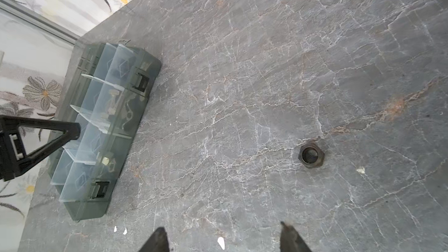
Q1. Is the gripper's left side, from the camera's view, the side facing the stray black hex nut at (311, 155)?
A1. No

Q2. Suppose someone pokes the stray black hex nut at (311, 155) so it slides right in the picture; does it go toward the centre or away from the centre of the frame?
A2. Away from the centre

